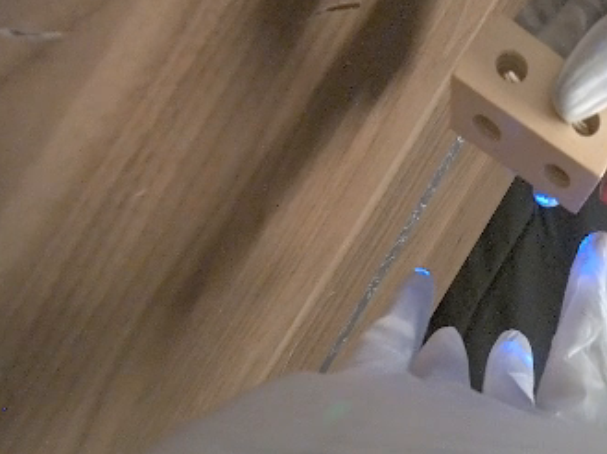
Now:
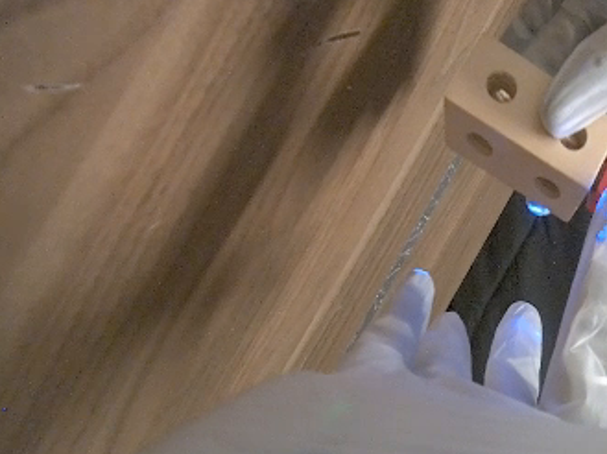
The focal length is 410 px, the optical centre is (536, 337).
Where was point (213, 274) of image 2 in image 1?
[201, 249]
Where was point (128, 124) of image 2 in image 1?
[113, 81]
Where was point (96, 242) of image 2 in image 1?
[77, 207]
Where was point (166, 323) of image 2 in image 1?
[151, 299]
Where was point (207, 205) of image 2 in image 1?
[196, 176]
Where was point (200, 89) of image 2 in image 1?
[191, 50]
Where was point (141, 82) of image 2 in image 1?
[127, 36]
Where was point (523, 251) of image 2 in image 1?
[519, 246]
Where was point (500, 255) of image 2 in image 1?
[496, 249]
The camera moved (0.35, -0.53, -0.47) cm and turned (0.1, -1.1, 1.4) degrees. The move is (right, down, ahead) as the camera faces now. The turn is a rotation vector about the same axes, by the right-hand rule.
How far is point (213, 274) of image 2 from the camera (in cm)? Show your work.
Same point in image 1: (201, 249)
Lens distortion: small, but non-square pixels can throw off triangulation
Estimated depth ≈ 19.6 cm
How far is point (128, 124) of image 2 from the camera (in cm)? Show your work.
Same point in image 1: (113, 81)
Lens distortion: small, but non-square pixels can throw off triangulation
Estimated depth ≈ 13.4 cm
